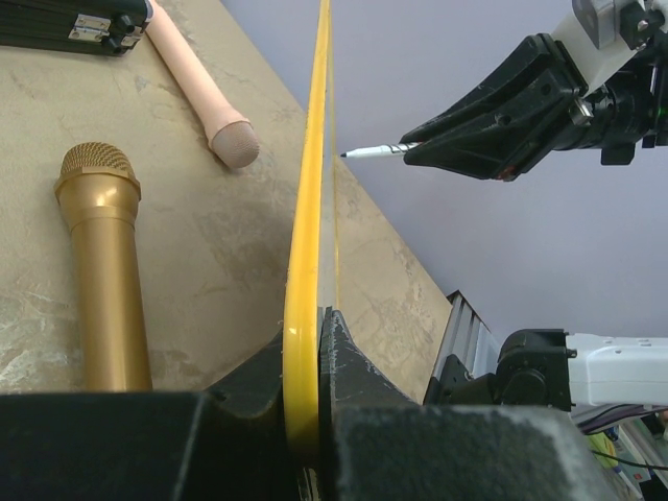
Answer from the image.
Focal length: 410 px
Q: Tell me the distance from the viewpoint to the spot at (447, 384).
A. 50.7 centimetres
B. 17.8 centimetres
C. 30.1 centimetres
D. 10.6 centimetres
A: A. 50.7 centimetres
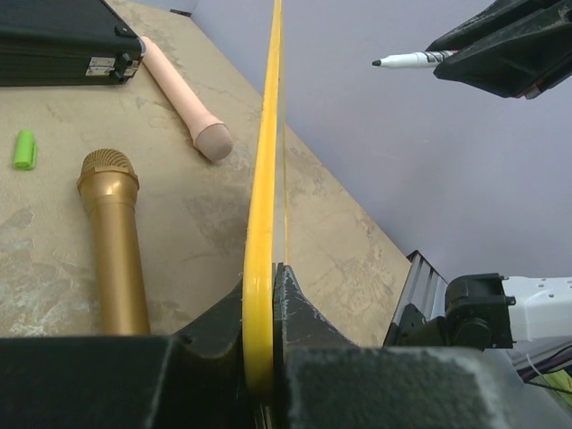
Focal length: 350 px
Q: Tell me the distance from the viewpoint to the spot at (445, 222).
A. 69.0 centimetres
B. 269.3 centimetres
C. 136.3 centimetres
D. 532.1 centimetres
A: A. 69.0 centimetres
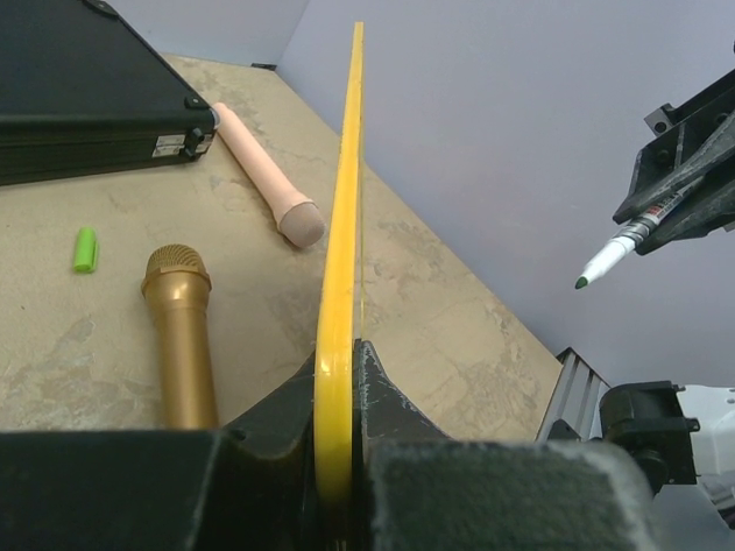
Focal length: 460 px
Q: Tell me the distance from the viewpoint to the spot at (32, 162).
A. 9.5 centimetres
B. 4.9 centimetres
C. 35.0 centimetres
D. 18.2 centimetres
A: C. 35.0 centimetres
